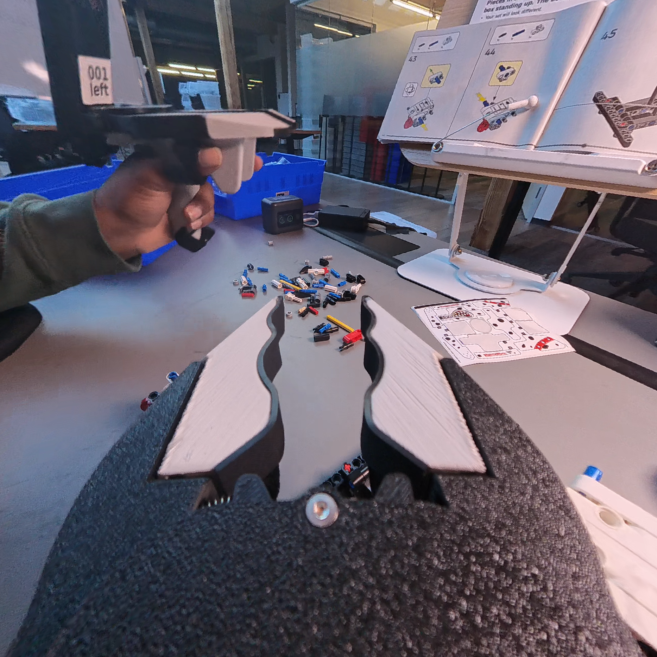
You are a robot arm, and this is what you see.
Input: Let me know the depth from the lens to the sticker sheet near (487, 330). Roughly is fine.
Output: The camera is 32 centimetres from the sticker sheet near (487, 330).
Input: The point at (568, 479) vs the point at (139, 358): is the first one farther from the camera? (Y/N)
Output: N.
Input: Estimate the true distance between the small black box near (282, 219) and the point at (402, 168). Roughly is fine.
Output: Around 486 centimetres, point to point.
